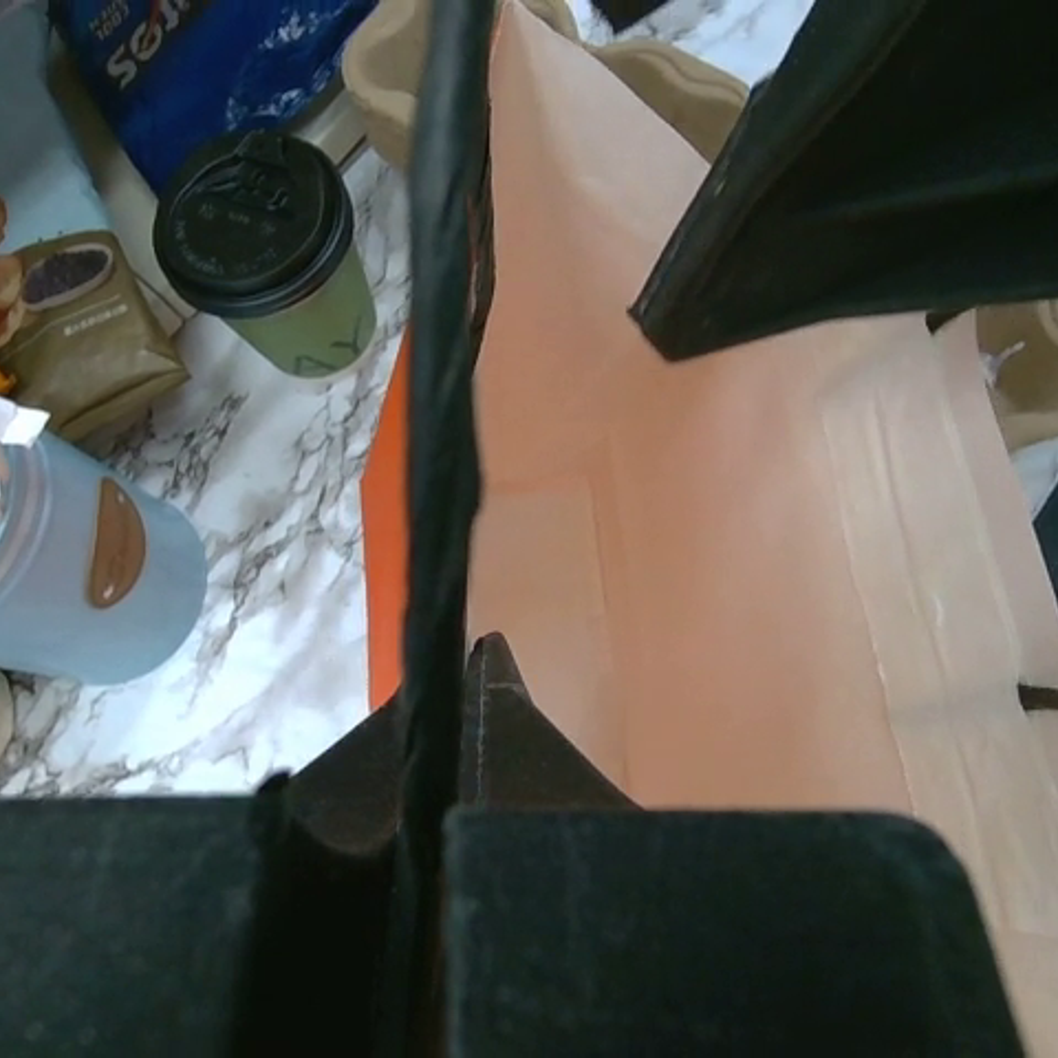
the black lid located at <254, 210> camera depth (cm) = 37.4
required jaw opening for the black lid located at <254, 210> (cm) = 8.7
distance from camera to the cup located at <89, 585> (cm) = 35.8
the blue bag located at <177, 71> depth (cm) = 46.6
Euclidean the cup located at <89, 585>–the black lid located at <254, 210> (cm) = 17.5
